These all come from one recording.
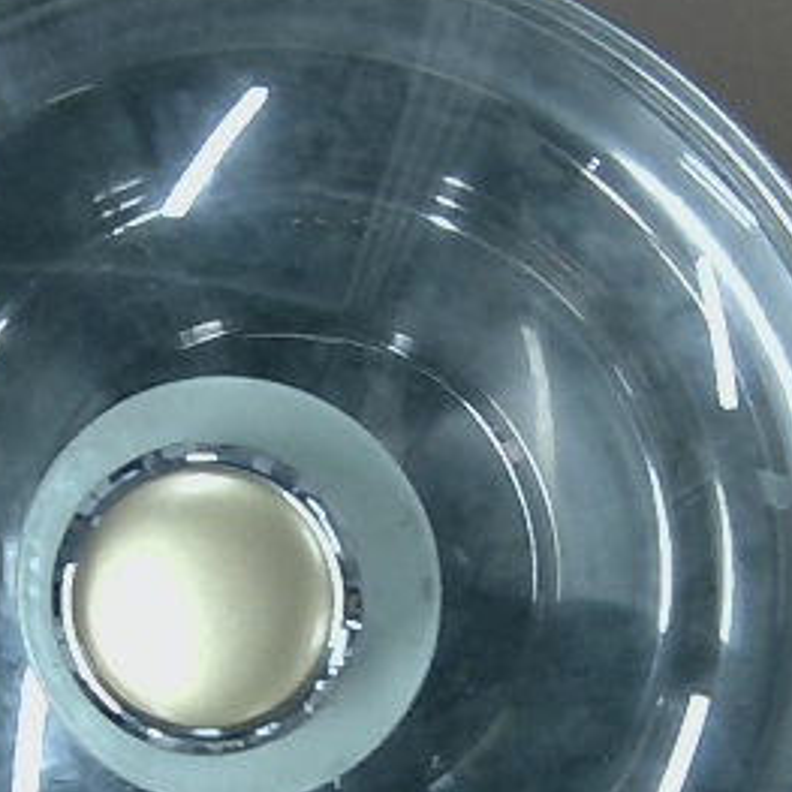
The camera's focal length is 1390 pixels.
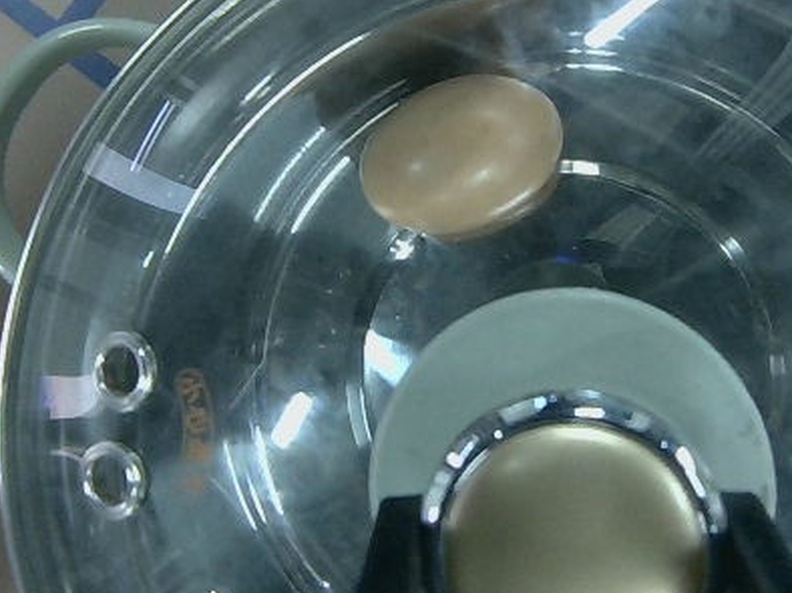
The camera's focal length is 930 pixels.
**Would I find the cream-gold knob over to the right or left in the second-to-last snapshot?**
left

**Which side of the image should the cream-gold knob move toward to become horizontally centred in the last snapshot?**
left

